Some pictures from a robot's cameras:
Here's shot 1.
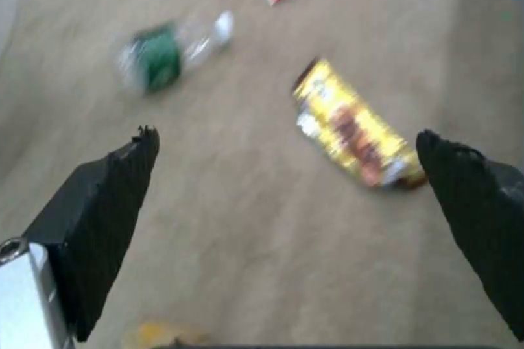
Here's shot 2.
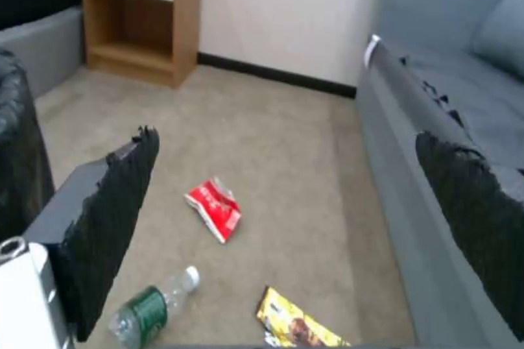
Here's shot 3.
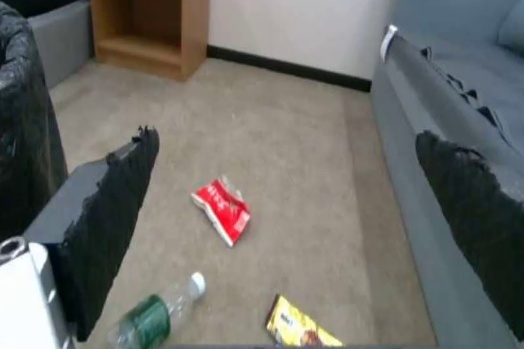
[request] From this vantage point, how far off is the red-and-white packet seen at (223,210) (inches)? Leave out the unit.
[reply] 29.5
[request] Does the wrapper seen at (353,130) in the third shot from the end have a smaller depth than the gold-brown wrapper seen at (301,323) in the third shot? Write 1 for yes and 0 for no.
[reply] 1
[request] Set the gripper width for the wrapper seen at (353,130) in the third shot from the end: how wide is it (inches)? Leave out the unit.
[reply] 3.3
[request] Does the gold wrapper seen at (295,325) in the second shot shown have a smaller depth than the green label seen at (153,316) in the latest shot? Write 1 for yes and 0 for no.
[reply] 0
